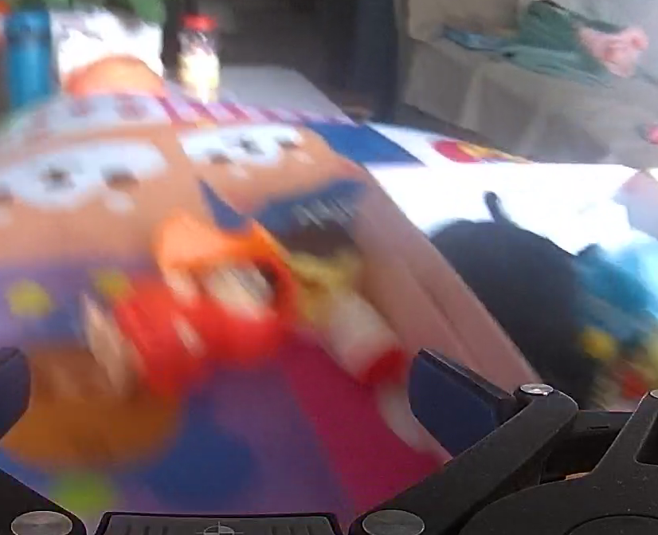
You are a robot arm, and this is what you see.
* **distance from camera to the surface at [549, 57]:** 1.42 m
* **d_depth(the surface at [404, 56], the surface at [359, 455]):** 1.78 m
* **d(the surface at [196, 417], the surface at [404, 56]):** 1.98 m
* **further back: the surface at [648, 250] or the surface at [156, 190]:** the surface at [156, 190]
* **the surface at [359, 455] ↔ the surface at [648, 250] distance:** 0.20 m
